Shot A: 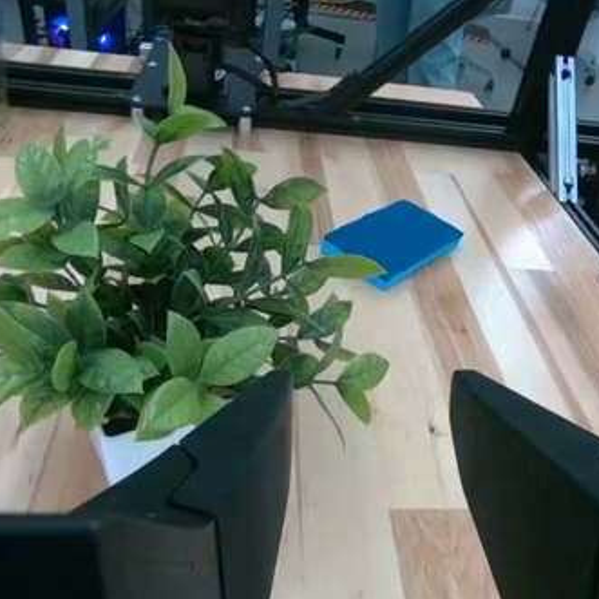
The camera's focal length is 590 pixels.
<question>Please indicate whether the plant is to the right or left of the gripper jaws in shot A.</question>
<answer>left</answer>
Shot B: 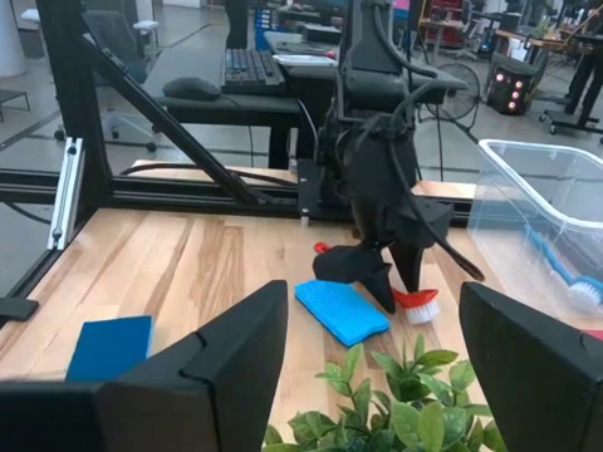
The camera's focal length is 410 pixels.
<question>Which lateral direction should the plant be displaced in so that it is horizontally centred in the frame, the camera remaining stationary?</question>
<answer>left</answer>
